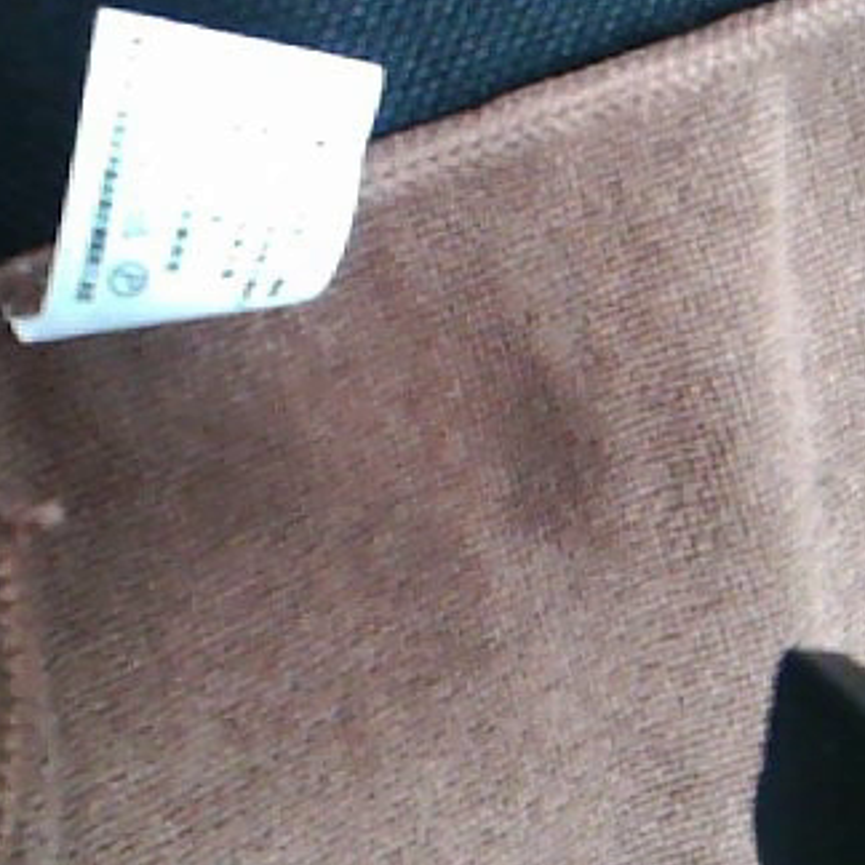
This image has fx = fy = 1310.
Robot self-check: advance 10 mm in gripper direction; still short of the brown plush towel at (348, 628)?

yep

